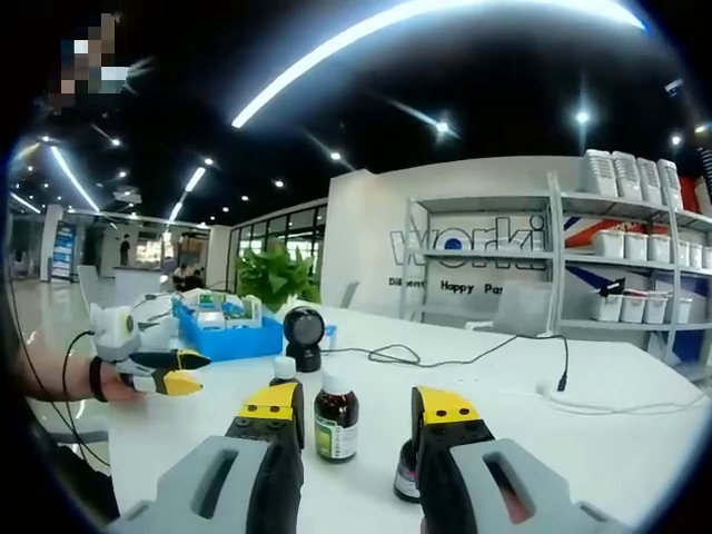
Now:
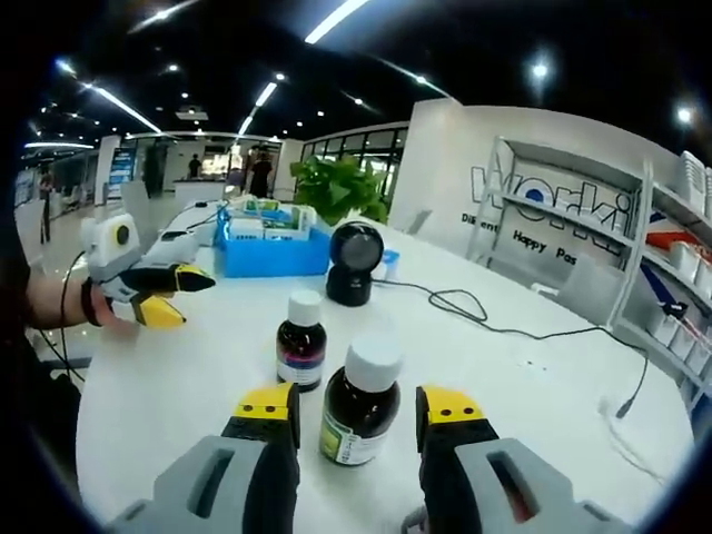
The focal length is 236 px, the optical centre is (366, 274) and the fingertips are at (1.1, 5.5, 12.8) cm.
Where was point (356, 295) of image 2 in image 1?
[310, 363]
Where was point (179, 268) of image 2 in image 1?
[180, 351]
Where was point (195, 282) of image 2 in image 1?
[194, 361]
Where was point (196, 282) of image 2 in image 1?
[195, 361]
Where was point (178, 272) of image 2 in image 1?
[180, 354]
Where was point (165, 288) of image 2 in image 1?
[170, 368]
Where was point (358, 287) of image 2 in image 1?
[311, 356]
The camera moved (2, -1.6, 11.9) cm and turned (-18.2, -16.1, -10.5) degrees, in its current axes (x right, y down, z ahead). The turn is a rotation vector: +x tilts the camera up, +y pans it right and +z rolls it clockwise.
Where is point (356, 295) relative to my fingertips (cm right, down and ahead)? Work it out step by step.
In image 1: (310, 363)
Lens distortion: too large to triangulate
Depth by eye ≈ 39.5 cm
Right of the camera = (x - centre x) × depth / focal length = (356 - 366) × 39.5 / 236 = -1.7 cm
Down from the camera = (y - centre y) × depth / focal length = (295 - 274) × 39.5 / 236 = 3.5 cm
From the fingertips = (right, down, depth) - fingertips = (-1.7, 3.5, 39.5) - (1.1, 5.5, 12.8) = (-2.8, -2.0, 26.7) cm
Between the fingers? no
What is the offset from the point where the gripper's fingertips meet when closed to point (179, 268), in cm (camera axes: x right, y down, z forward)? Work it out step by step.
In image 1: (180, 351)
Lens distortion: too large to triangulate
Depth by eye ≈ 21.0 cm
Right of the camera ≈ -21.6 cm
Down from the camera ≈ -0.7 cm
From the fingertips = (right, down, depth) - fingertips = (-21.6, -0.7, 21.0) - (1.1, 5.5, 12.8) = (-22.7, -6.2, 8.2) cm
Between the fingers? no
